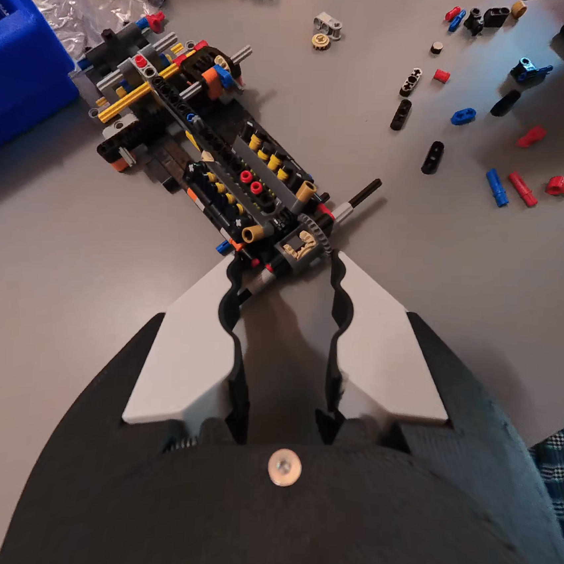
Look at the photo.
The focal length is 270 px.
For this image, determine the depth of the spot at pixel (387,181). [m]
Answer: 0.170
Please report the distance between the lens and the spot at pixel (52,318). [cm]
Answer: 15.3
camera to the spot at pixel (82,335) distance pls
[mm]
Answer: 150
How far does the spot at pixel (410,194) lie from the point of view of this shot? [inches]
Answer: 6.6
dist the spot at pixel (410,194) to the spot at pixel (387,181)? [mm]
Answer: 17
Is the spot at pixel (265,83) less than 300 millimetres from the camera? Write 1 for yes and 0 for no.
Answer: 1
